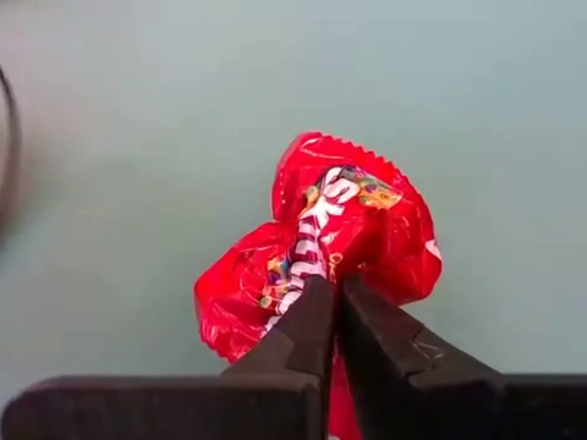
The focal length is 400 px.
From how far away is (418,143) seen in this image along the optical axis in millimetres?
201

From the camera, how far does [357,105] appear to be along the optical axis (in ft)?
0.675

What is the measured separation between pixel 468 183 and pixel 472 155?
16 millimetres

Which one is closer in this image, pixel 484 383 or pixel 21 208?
pixel 484 383

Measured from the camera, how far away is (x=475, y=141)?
0.662 feet

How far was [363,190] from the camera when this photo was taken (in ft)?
0.385

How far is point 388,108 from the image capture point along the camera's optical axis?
0.675ft

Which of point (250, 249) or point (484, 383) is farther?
point (250, 249)

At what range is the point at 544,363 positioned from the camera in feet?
0.578

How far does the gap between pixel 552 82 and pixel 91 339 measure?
266 millimetres

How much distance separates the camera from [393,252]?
0.114m

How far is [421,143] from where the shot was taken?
0.660 ft

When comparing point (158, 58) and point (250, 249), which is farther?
point (158, 58)

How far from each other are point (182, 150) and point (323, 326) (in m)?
0.149

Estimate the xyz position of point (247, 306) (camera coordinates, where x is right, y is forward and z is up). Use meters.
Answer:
(-0.013, 0.115, -0.025)

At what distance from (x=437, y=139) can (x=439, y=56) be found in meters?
0.049

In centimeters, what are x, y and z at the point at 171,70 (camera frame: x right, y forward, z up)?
(-6.4, 20.9, 7.9)

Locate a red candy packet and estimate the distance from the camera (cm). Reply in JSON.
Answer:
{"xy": [333, 238], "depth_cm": 11.1}
